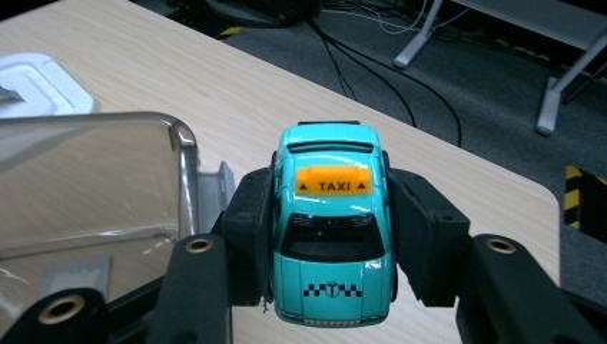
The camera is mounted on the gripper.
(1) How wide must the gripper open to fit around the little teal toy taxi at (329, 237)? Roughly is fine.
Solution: 0.03 m
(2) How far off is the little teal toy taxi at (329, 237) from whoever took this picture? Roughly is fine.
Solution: 0.08 m
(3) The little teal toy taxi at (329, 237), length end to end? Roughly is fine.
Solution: 0.06 m
